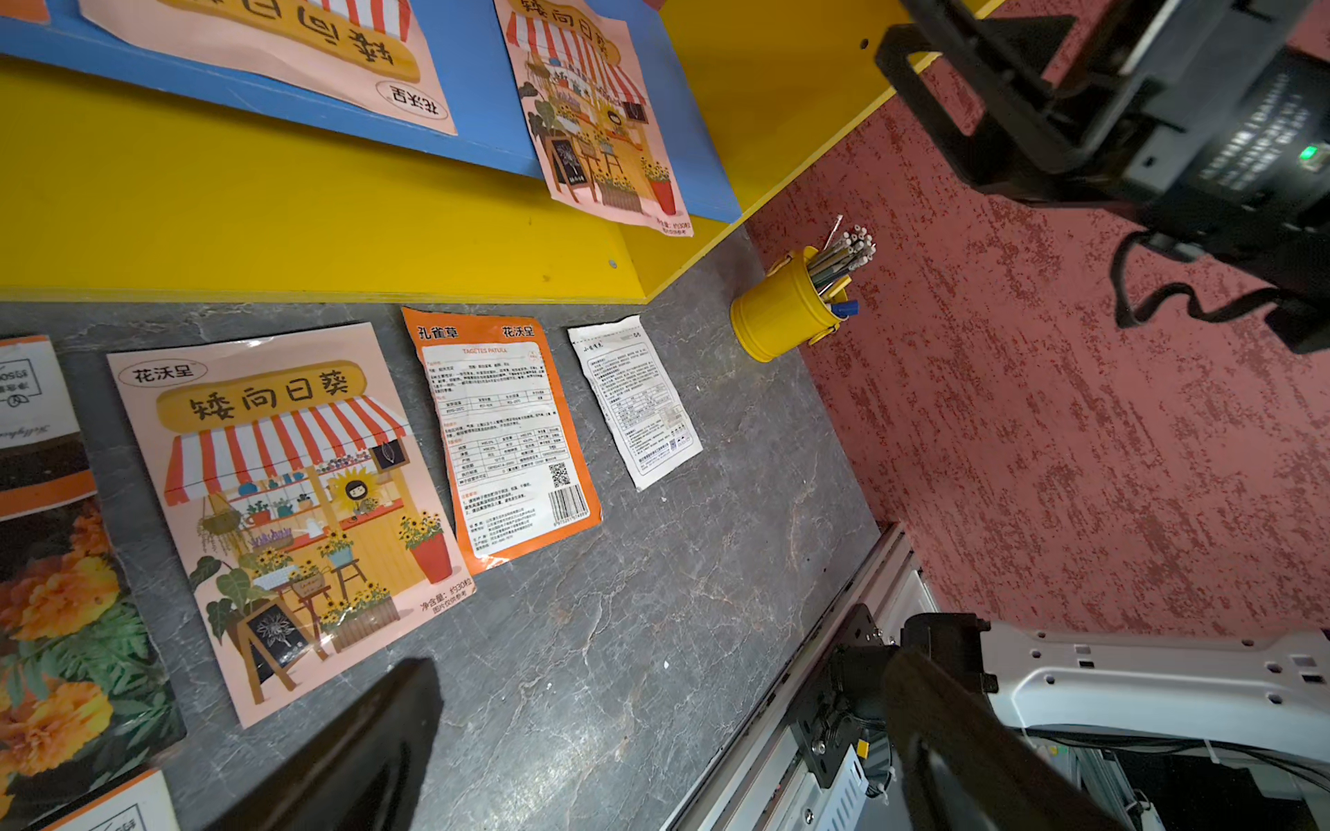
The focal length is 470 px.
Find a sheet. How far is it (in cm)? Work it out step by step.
Position in the image: (316, 543)
Endpoints: (242, 340), (359, 660)
Size in the image = √((359 − 242)² + (660 − 340)²) = 341 px
Physical size ≈ 17.3 cm
Depth = focal length × physical size / size in the image = 470 × 17.3 / 341 = 23.8 cm
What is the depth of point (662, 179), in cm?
32.1
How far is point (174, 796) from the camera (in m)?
0.189
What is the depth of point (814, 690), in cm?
45.2
